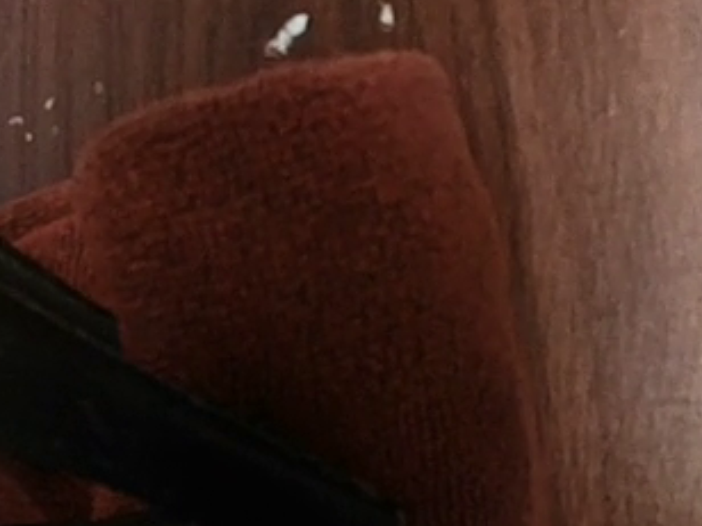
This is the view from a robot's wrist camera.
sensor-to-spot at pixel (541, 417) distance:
4.1 inches
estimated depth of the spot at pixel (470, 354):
3.4 inches
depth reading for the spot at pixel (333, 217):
3.3 inches
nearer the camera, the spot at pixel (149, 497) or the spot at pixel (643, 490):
the spot at pixel (149, 497)
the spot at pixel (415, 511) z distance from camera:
3.3 inches
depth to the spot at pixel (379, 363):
3.3 inches
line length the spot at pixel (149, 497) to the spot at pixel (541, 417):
2.3 inches
